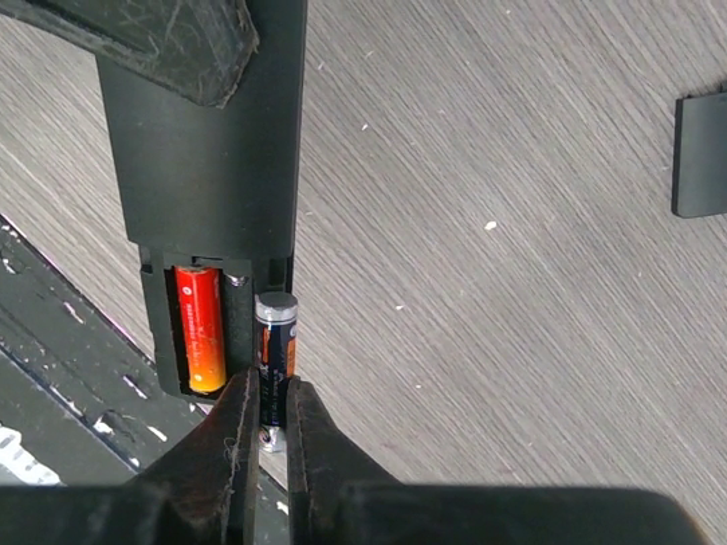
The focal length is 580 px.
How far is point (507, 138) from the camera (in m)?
0.276
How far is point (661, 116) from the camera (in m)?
0.267
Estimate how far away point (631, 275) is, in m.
0.297
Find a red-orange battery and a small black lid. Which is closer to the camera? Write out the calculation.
Red-orange battery: at (196, 281), depth ≈ 13.6 cm
Small black lid: at (722, 120), depth ≈ 26.1 cm
Depths: 13.6 < 26.1
Answer: red-orange battery
